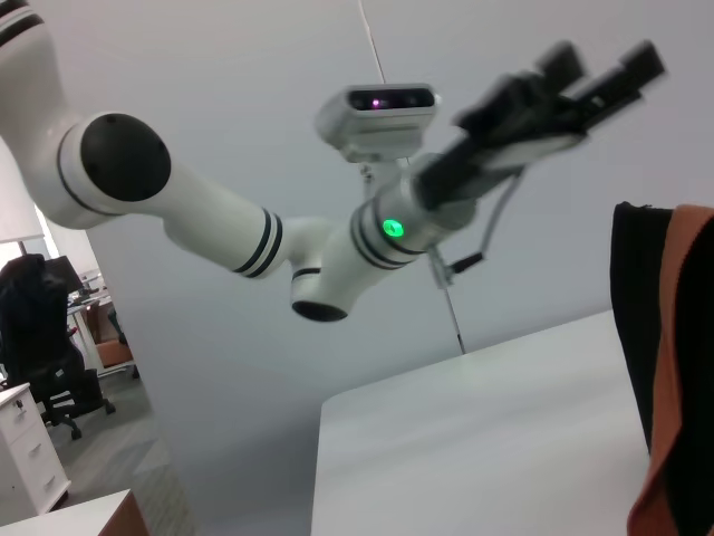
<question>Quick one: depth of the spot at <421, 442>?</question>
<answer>64.0 centimetres or so.</answer>
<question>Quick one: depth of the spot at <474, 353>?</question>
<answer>Roughly 86.1 centimetres from the viewpoint.</answer>
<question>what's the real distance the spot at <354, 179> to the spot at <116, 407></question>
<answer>Roughly 395.7 centimetres in a straight line.</answer>
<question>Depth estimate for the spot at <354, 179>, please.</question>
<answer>It's about 84.2 centimetres away.</answer>
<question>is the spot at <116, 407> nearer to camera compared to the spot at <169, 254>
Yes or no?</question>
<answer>no</answer>
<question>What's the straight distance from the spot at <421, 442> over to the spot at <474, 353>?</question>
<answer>Approximately 24.4 centimetres.</answer>
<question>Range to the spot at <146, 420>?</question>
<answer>Roughly 378.5 centimetres from the viewpoint.</answer>
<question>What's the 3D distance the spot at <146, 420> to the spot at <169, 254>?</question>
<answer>About 320.7 centimetres apart.</answer>
